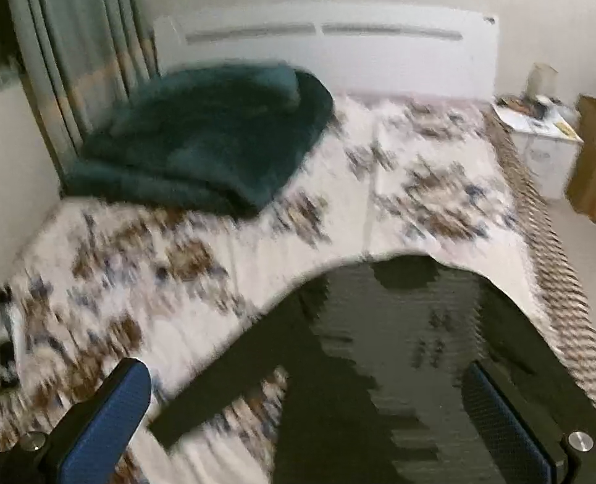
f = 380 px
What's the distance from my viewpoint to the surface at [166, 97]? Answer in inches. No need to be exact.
I'd say 46 inches.
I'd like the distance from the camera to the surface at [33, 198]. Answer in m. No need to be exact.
Its depth is about 1.27 metres.
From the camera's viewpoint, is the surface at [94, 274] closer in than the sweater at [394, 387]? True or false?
false
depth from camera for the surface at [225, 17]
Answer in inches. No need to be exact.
Depth: 62 inches.
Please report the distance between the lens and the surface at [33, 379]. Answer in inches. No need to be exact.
The surface at [33, 379] sits about 29 inches away.
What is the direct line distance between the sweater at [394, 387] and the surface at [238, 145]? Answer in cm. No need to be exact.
approx 78 centimetres
